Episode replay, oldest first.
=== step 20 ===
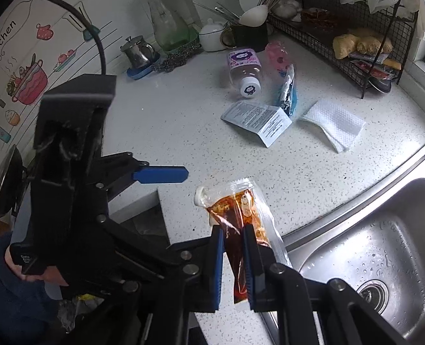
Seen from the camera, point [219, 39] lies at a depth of 44.0cm.
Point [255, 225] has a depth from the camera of 11.7cm.
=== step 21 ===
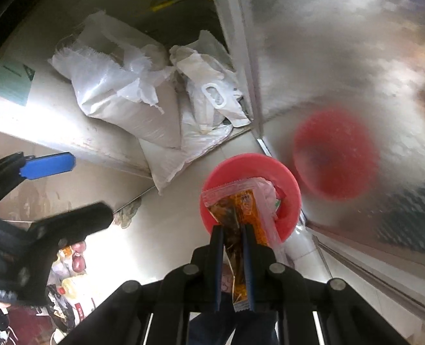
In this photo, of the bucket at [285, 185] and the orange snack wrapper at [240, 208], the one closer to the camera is the orange snack wrapper.
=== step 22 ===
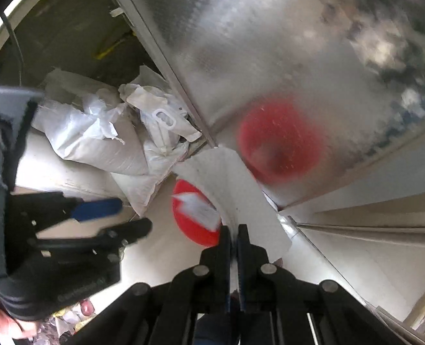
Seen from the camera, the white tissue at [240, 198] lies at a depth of 13.7cm.
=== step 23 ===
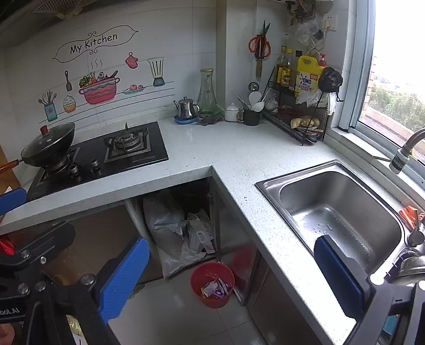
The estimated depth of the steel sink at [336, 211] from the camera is 67.8cm.
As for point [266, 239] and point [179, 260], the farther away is point [179, 260].
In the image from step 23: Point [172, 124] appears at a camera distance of 99.3cm.
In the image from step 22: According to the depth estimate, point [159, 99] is 46.4cm from the camera.
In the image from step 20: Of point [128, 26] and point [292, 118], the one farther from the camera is point [128, 26].
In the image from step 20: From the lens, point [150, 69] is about 52.2cm away.
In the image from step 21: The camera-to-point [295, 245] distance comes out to 55.1cm.
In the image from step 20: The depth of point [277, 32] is 45.0cm.
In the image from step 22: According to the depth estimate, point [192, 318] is 5.5cm from the camera.
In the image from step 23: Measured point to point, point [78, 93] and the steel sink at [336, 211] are 136.8cm apart.
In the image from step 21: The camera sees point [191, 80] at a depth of 45.2cm.
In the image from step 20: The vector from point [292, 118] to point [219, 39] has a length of 31.7cm.
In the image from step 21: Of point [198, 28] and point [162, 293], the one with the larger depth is point [198, 28].
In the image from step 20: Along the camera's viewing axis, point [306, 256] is 21.4cm out.
